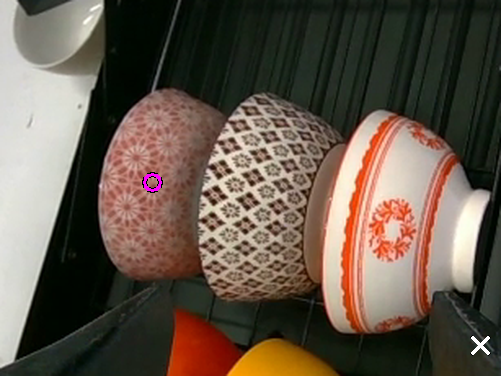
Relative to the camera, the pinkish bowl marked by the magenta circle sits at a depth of 34 cm.
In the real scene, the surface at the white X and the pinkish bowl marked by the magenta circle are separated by 26 cm, point to point.
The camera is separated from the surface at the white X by 10 cm.
